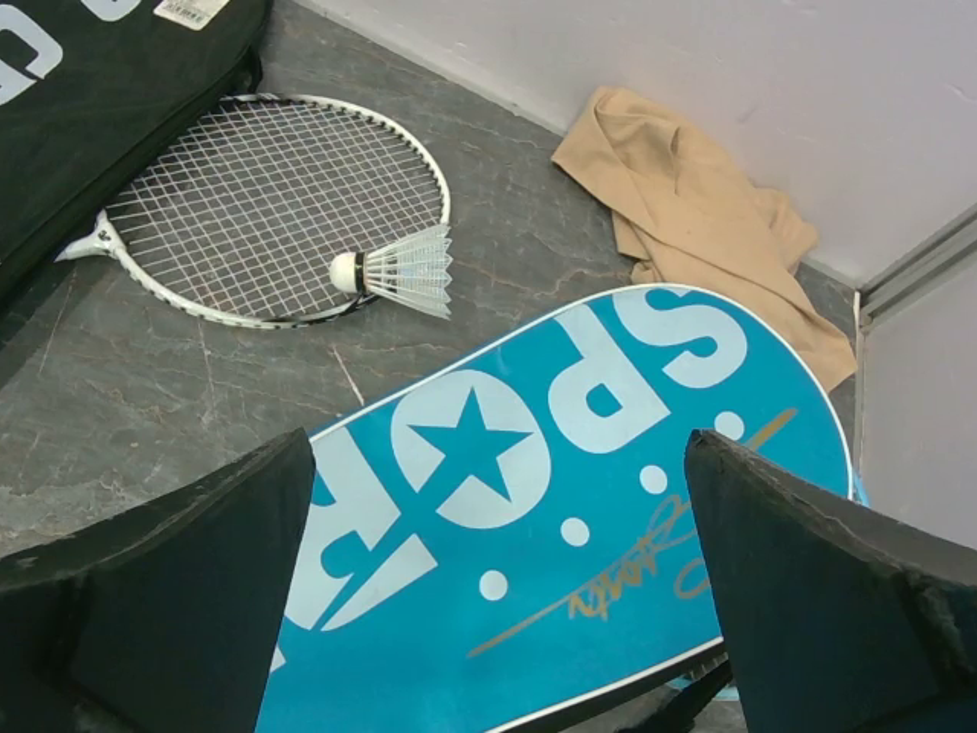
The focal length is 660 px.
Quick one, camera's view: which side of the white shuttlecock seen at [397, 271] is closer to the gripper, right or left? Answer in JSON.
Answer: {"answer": "right"}
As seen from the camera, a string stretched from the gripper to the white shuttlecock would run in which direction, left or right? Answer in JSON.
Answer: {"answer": "left"}
